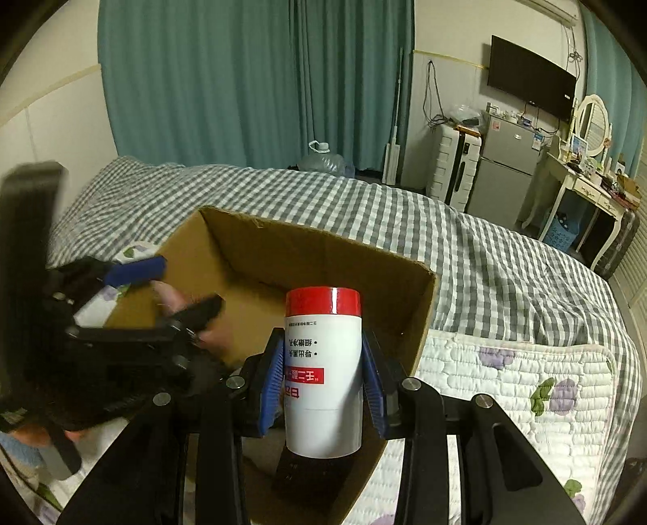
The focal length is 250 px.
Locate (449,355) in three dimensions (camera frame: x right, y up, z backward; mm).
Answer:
(125, -83, -215)

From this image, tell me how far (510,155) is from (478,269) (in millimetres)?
1434

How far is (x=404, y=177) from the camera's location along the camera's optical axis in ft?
6.225

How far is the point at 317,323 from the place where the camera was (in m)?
0.090

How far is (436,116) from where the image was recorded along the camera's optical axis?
4.673 feet

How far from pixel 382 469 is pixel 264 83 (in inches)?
72.79

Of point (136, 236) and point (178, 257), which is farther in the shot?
point (136, 236)

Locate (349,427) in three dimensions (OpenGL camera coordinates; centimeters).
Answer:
(1.1, -6.2, -8.5)

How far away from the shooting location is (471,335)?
8.73 inches

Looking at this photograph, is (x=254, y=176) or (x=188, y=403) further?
(x=254, y=176)

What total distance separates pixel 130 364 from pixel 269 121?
1.808 metres

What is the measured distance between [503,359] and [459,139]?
4.675 ft

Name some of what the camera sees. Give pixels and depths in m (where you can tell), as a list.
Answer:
- dressing table (586, 186)
- grey checked cover (485, 250): 0.278 m
- open cardboard box (316, 250): 0.193 m
- red lid (323, 302): 0.093 m

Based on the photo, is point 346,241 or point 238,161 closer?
point 346,241

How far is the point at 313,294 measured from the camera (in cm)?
9.5

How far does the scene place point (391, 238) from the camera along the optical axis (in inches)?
12.26

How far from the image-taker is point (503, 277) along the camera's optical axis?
24.7 cm

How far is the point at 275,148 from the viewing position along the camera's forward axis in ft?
5.503
